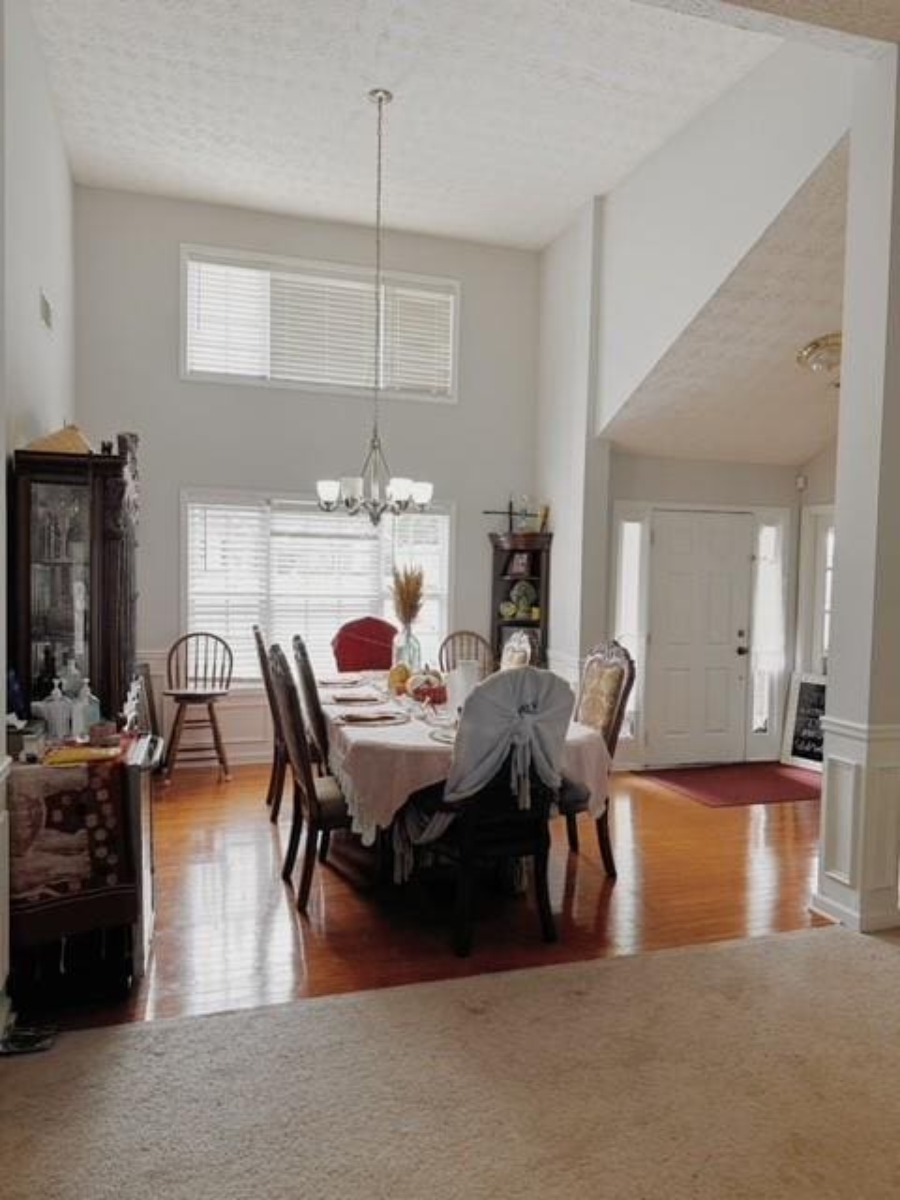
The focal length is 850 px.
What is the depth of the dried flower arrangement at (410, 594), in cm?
459.4
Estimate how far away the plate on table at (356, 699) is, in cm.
439.5
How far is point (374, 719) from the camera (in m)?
3.879
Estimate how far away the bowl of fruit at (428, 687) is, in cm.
434.0
